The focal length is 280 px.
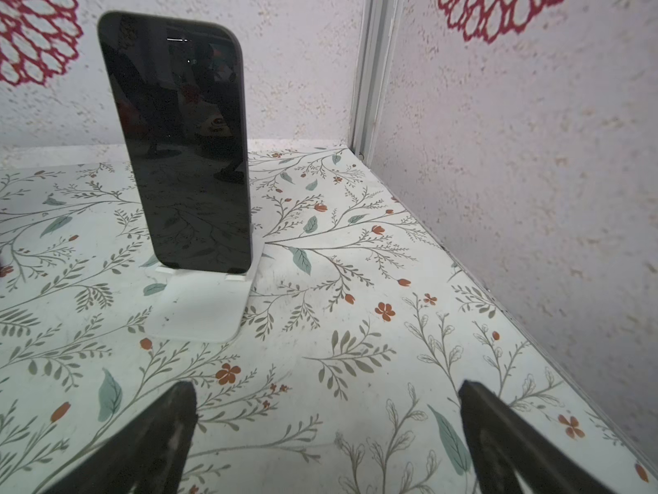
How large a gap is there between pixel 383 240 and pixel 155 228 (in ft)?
0.694

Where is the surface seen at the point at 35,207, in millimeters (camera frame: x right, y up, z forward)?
(-309, 39, 290)

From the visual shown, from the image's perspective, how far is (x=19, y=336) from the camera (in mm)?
192

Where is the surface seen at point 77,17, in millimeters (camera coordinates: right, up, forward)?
(-292, 249, 314)

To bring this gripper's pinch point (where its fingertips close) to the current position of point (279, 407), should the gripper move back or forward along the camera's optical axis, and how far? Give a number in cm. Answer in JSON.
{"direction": "forward", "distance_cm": 8.0}

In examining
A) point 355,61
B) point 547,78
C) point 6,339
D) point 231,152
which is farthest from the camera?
point 355,61

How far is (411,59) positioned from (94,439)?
1.586ft

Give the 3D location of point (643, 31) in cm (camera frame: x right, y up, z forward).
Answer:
(21.3, 13.6, 18.1)

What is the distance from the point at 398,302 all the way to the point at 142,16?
242 mm

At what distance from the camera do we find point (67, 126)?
0.369 meters

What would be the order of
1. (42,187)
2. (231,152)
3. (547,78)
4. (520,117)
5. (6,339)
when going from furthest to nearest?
(42,187) > (520,117) > (547,78) > (6,339) > (231,152)

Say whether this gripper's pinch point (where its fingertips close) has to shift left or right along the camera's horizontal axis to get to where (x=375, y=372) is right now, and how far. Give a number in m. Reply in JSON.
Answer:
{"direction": "right", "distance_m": 0.033}

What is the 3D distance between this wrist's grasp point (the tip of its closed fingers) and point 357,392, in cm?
10.2

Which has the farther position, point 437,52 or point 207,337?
point 437,52

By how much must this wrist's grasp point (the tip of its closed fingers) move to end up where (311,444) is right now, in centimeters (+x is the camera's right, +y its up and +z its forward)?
(-0.9, -6.0, 6.7)

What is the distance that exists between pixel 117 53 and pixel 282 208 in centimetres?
20.2

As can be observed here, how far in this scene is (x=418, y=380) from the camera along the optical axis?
7.69 inches

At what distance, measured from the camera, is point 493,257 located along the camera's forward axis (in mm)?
314

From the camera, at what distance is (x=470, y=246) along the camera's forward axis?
342 mm

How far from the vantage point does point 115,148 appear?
40.2 centimetres

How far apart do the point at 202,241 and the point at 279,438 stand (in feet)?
0.428

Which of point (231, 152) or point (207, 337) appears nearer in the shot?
point (231, 152)

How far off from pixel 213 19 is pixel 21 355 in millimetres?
393

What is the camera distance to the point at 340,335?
0.216 m

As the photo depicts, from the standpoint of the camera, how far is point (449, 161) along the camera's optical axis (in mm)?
352

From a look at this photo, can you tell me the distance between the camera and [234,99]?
15.1 centimetres

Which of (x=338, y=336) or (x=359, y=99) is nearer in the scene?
(x=338, y=336)
